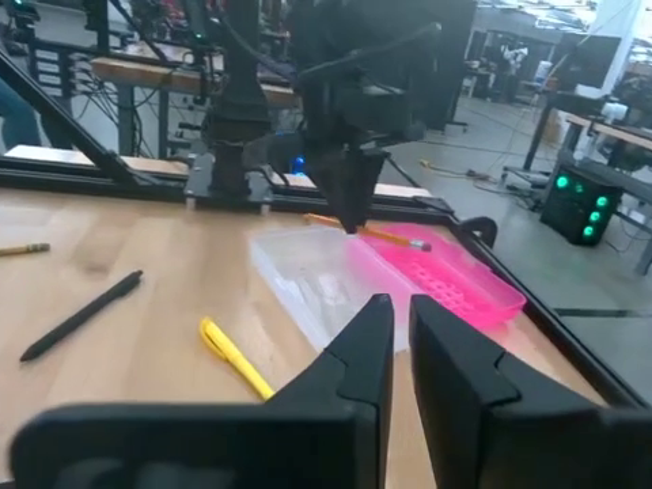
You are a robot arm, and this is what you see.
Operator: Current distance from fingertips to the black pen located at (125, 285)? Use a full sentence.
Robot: The separation between the fingertips and the black pen located at (125, 285) measures 40.5 centimeters.
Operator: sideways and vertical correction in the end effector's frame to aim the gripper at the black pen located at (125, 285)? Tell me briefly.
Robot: Go 24.4 centimeters left and 13.7 centimeters down.
